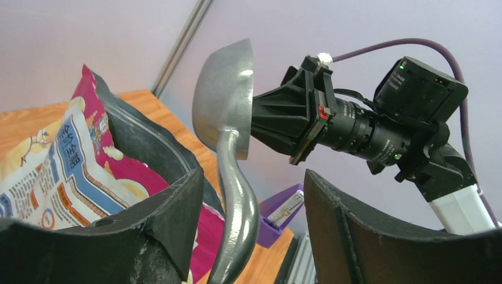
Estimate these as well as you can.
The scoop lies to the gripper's left.
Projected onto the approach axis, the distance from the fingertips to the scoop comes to 1.6 inches.
